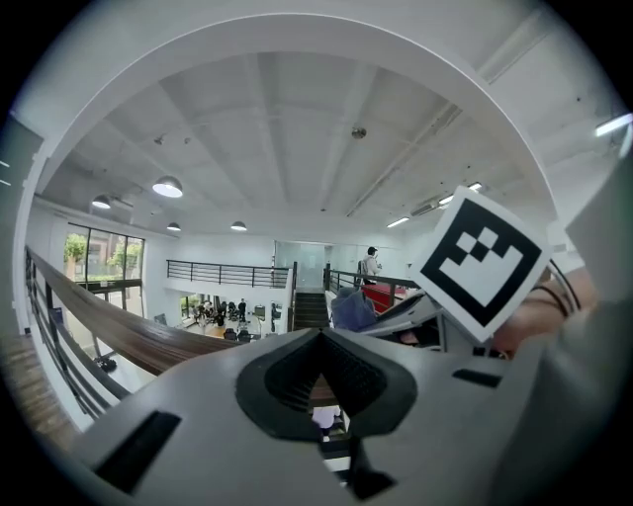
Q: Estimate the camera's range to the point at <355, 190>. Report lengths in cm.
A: 445.3 centimeters.
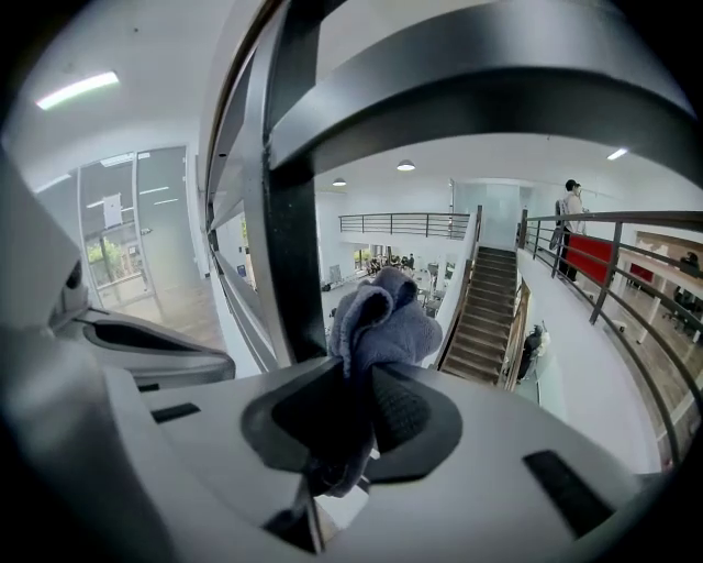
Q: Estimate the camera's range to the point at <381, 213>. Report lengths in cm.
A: 670.4 centimeters.
